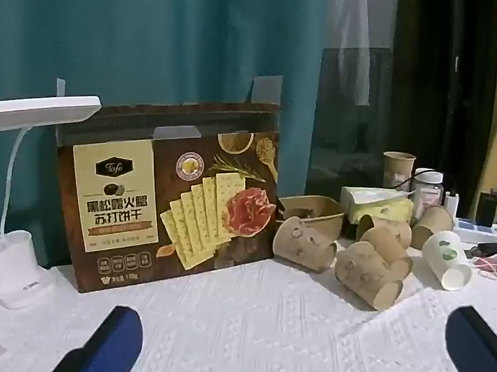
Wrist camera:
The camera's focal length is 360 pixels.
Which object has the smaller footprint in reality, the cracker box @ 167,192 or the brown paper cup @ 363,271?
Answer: The brown paper cup
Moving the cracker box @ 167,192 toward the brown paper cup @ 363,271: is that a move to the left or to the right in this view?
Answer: Right
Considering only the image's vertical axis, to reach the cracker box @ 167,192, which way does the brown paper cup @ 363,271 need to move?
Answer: Up
